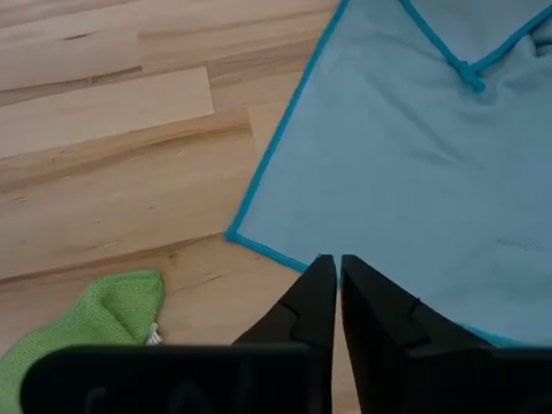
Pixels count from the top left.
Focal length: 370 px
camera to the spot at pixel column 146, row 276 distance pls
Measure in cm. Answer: 27 cm
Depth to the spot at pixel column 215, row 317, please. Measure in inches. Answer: 11 in
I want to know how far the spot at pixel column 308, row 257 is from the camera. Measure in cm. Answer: 27 cm
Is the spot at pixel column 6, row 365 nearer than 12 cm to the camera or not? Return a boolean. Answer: False
